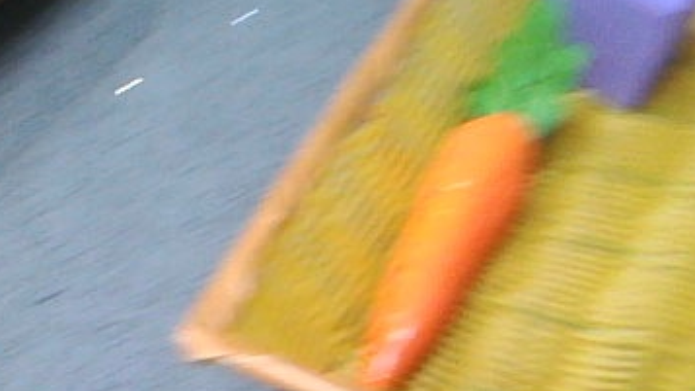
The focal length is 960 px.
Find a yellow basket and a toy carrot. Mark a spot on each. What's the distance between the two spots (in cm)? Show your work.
Yellow basket: pixel (674, 251), depth ≈ 39.5 cm
Toy carrot: pixel (472, 189), depth ≈ 37.9 cm
Difference in the image plane ≈ 8.9 cm
Depth difference = 39.5 - 37.9 = 1.6 cm
Straight-line distance = √(difference in the image plane² + depth difference²) = √(8.9² + 1.6²) = 9.0 cm
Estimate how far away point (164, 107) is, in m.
0.495
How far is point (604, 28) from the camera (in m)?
0.426
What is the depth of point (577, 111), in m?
0.457
